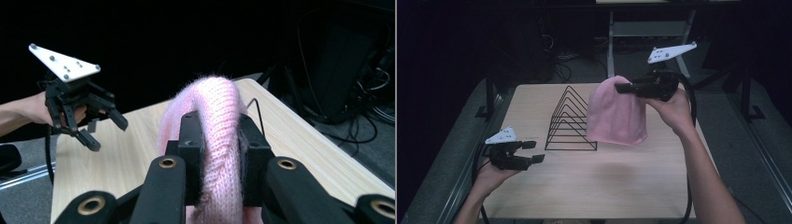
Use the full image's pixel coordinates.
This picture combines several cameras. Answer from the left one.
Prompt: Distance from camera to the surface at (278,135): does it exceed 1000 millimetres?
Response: No

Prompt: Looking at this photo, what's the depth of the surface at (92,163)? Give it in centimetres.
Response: The camera is 47.9 centimetres from the surface at (92,163).

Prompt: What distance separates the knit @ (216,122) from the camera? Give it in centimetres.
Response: 8.9 centimetres from the camera.

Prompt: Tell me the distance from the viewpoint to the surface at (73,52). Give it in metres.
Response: Depth: 1.043 metres.

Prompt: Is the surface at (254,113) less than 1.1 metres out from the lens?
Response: Yes

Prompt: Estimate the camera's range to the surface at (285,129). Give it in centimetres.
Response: About 53.4 centimetres.

